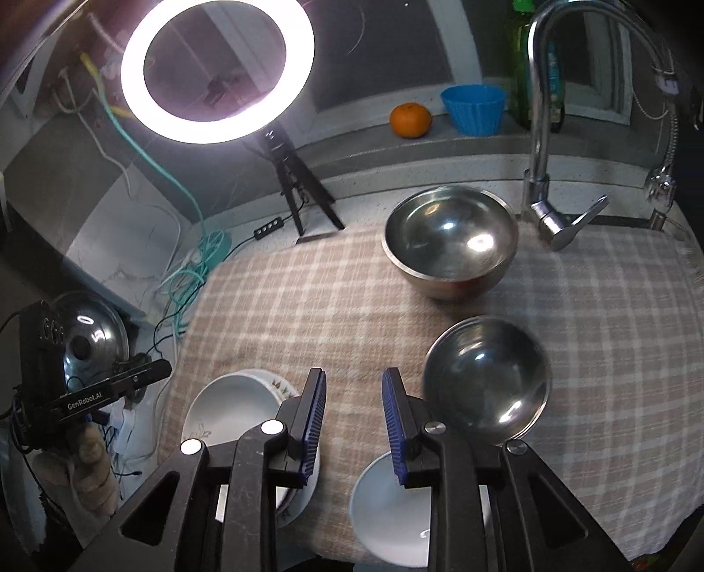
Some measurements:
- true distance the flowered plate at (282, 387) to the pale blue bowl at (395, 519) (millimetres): 186
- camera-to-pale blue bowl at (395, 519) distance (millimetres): 183
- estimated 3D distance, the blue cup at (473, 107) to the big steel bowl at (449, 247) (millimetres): 235
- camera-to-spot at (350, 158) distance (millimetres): 444
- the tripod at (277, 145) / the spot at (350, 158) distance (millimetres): 146
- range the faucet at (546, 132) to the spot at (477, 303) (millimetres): 214
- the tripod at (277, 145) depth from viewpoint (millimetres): 350
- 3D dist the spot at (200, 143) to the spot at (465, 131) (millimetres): 417
